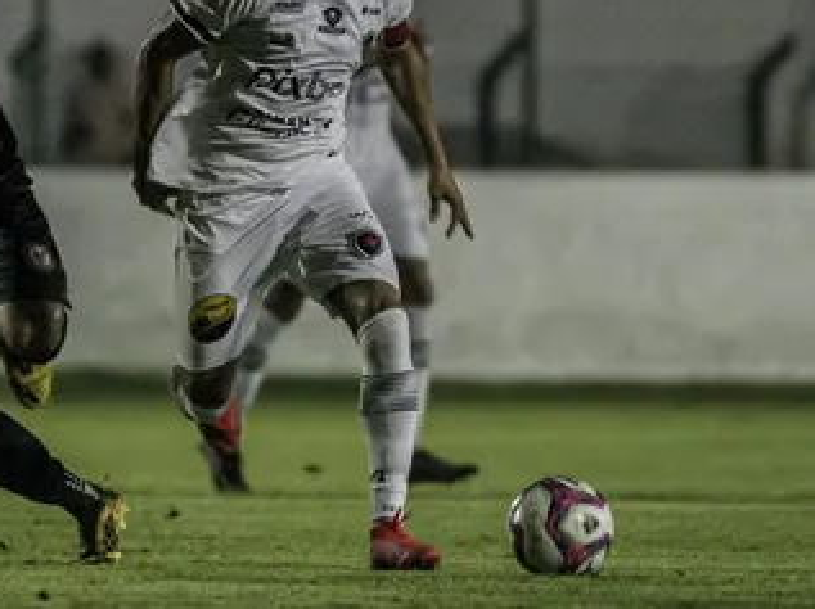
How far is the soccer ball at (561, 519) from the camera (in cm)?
1817.2
